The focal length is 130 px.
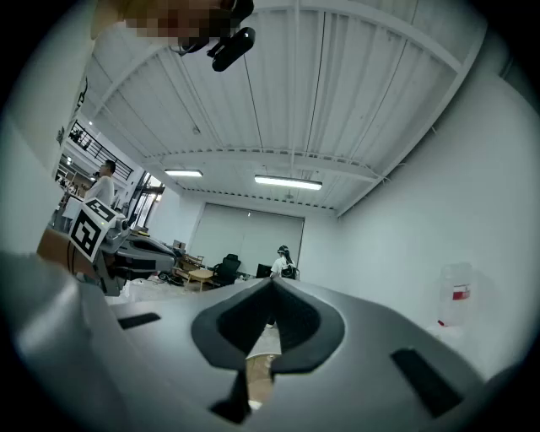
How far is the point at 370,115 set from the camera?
3.526 feet

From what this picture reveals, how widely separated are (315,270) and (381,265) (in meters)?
1.994

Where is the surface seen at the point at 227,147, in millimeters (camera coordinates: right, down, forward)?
(-839, -1297, 2162)

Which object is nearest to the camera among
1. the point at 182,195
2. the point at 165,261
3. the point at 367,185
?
the point at 165,261

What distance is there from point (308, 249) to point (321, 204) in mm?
1384

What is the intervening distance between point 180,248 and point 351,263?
5.148m

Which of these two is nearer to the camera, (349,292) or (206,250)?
(349,292)

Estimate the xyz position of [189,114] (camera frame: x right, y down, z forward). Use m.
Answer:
(-1.305, -1.611, 1.486)

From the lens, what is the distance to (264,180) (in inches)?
89.89

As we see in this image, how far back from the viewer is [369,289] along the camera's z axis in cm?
169.5

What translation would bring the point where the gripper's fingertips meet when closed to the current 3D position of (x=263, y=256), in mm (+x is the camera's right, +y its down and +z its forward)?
(-244, 1170, 3668)

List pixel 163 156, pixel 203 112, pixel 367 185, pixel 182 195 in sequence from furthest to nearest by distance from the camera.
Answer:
pixel 182 195
pixel 163 156
pixel 367 185
pixel 203 112

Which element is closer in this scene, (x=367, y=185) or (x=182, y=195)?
(x=367, y=185)

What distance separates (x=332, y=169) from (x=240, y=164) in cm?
182.8

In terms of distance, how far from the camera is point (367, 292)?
171.0 cm

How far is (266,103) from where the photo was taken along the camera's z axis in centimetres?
129.6

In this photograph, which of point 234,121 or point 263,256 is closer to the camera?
point 234,121

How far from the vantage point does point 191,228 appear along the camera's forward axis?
4115mm

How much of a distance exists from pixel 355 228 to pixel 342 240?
759 millimetres

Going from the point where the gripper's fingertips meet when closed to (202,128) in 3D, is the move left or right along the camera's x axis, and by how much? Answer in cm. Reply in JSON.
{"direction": "left", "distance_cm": 117.0}

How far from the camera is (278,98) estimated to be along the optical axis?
1.208m

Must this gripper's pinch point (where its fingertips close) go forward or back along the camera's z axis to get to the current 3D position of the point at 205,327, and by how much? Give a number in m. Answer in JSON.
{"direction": "back", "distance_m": 0.057}

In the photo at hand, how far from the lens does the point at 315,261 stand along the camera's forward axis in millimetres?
3430

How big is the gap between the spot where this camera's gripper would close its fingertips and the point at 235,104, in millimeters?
2032

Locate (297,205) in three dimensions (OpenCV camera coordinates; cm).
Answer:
(80.7, -33.3, 397.1)

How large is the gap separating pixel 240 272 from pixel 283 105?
406.4 centimetres

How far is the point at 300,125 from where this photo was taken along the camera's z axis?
1.516 meters
